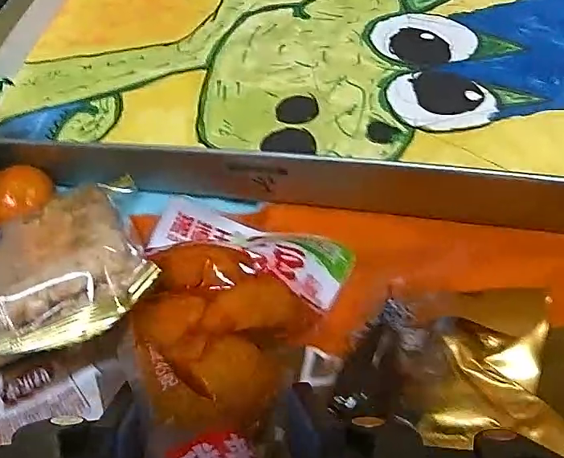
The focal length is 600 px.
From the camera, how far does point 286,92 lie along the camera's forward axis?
279 mm

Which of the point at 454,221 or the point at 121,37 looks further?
the point at 121,37

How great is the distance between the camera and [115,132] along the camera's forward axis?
0.283m

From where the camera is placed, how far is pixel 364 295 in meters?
0.208

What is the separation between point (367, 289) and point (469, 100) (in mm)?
108

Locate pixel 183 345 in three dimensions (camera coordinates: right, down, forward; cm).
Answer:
(-2.7, 3.2, 16.2)

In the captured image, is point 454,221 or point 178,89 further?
point 178,89

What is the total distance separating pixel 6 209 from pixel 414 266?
17.0cm

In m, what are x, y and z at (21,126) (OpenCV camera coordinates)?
(-0.139, -0.056, 0.299)

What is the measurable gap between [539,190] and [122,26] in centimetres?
25.5

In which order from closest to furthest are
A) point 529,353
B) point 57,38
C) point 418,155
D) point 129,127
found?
point 529,353 < point 418,155 < point 129,127 < point 57,38

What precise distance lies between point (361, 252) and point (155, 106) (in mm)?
134

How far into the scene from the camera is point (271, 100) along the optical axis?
0.910 feet

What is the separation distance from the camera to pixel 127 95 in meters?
0.298

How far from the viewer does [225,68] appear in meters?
0.296

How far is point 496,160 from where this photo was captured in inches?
9.29

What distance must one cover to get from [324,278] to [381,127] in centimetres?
8.1

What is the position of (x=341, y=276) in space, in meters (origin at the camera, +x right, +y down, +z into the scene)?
(0.021, 0.017, 0.214)

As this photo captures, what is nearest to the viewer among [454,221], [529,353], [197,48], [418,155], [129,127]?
[529,353]

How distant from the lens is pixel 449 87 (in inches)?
10.45

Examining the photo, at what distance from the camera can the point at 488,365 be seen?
168mm

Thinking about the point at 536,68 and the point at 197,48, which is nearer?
the point at 536,68

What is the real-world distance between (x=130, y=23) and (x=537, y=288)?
0.883 ft
